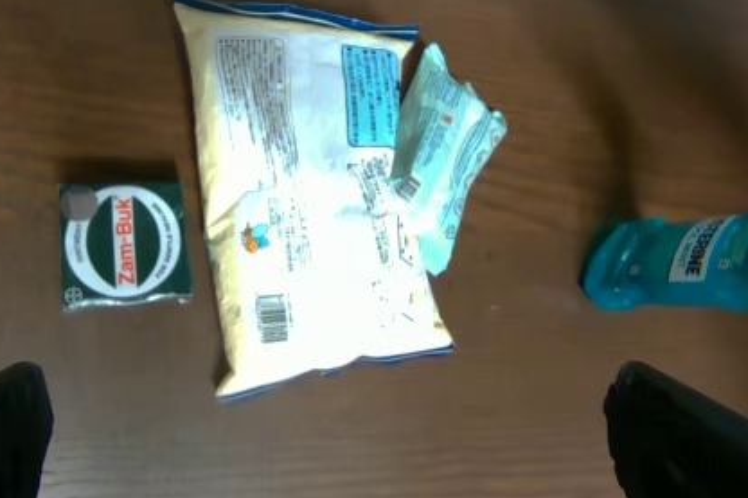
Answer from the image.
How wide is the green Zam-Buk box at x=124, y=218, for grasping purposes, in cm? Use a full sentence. The width across the green Zam-Buk box at x=124, y=218 works out to 5.8 cm.
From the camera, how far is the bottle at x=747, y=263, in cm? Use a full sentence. The z-distance from the camera to the bottle at x=747, y=263 is 31.3 cm.
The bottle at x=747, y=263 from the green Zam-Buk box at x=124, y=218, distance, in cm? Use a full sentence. Taking depth into account, the bottle at x=747, y=263 and the green Zam-Buk box at x=124, y=218 are 33.1 cm apart.
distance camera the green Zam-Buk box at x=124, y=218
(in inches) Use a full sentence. The distance from the camera to the green Zam-Buk box at x=124, y=218 is 11.6 in.
